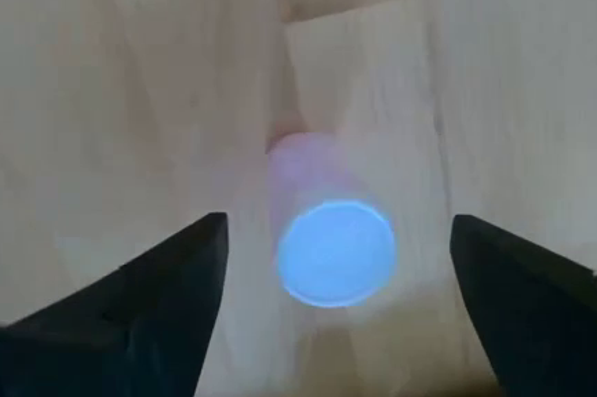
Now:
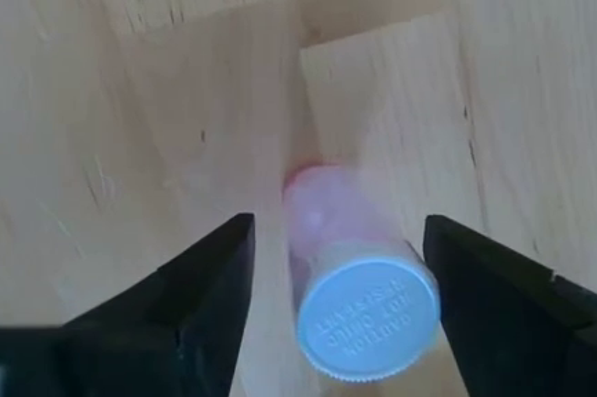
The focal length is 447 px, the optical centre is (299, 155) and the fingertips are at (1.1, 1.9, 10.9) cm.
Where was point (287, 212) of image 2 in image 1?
[270, 173]
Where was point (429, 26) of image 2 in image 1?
[401, 10]
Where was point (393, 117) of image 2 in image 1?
[370, 93]
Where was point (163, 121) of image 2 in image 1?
[157, 86]
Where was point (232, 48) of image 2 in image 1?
[222, 22]
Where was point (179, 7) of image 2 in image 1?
out of view
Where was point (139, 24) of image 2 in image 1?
out of view
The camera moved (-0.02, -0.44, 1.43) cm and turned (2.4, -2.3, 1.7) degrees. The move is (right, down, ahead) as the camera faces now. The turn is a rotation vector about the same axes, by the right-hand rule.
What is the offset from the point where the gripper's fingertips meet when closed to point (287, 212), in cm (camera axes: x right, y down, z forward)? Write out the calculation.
Same point in image 1: (270, 173)
Lens distortion: small
Corrected for the turn = (270, 173) rotated by (-2.4, 2.3, -1.7) degrees = (289, 192)
Parallax in y = 192 - 212 = -20 px
Pixels from centre = 192 - 155 = 37 px
Depth = (focal length * move down - pixels from centre * move ahead) / parallax = (447 * (-0.44) - 37 * 1.43) / (-20) = (-196.68 - 52.91) / (-20) = -249.59 / (-20) = 12.5 cm
Right of the camera = (x - centre x) * depth / focal length = (287 - 299) * 12.5 / 447 = -0.3 cm
Down from the camera = (y - centre y) * depth / focal length = (212 - 155) * 12.5 / 447 = 1.6 cm
Offset = (right, down, depth) - fingertips = (-0.3, 1.6, 12.5) - (1.1, 1.9, 10.9) = (-1.4, -0.3, 1.6) cm
Would the fingertips close on that exact spot? no
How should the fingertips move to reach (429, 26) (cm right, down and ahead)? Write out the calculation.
Same point in image 1: (401, 10)
Lens distortion: small
Corrected for the turn = (401, 10) rotated by (-2.4, 2.3, -1.7) degrees = (415, 26)
Parallax in x = 415 - 429 = -14 px
Pixels from centre = 415 - 299 = 116 px
Depth = (focal length * move right - pixels from centre * move ahead) / parallax = (447 * (-0.02) - 116 * 1.43) / (-14) = (-8.94 - 165.88) / (-14) = -174.82 / (-14) = 12.5 cm
Right of the camera = (x - centre x) * depth / focal length = (429 - 299) * 12.5 / 447 = 3.6 cm
Down from the camera = (y - centre y) * depth / focal length = (26 - 155) * 12.5 / 447 = -3.6 cm
Offset = (right, down, depth) - fingertips = (3.6, -3.6, 12.5) - (1.1, 1.9, 10.9) = (2.5, -5.5, 1.6) cm
Would the fingertips close on that exact spot? no
